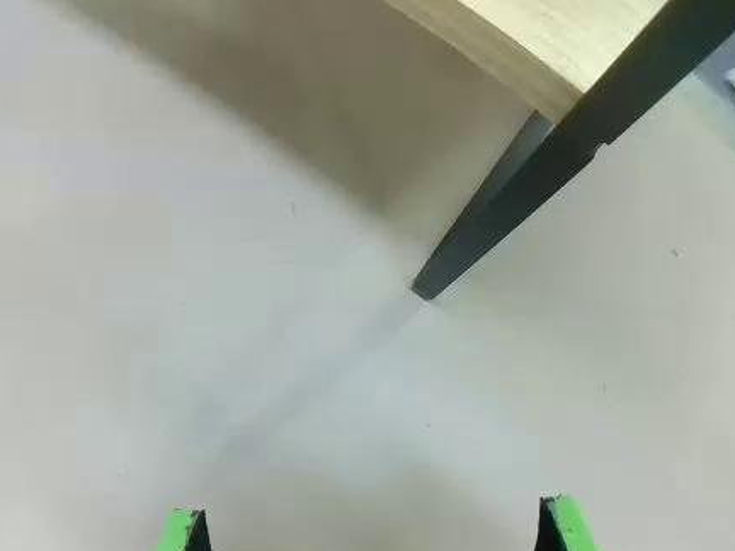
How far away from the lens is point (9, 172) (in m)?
0.257

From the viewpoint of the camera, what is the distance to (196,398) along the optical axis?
24.5 cm

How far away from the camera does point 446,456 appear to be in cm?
25.5

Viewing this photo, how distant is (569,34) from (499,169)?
0.170 m

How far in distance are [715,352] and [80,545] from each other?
1.063 feet

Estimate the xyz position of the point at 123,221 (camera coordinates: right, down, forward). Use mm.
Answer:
(-109, -26, 259)

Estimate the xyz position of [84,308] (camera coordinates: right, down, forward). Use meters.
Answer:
(-0.123, 0.012, 0.247)

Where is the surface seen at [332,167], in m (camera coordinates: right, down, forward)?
(-0.016, -0.050, 0.281)

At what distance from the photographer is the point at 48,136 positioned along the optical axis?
10.39 inches

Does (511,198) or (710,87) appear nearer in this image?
(511,198)

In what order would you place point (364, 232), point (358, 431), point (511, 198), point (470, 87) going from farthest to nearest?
point (470, 87) > point (364, 232) > point (358, 431) > point (511, 198)

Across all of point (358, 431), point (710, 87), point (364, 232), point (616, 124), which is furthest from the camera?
point (710, 87)

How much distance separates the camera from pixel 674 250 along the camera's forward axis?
11.82 inches

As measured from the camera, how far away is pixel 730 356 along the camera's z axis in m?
0.291

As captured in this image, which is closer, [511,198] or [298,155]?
[511,198]

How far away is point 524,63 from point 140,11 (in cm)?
24.8

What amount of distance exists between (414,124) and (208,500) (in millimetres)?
197

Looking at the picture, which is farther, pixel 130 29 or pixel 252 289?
pixel 130 29

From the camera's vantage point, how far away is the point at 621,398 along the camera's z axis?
10.78 inches

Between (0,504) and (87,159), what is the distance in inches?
6.38

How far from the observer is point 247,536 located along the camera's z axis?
23.4cm

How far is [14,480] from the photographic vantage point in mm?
223

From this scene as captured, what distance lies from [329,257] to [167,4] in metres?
0.165
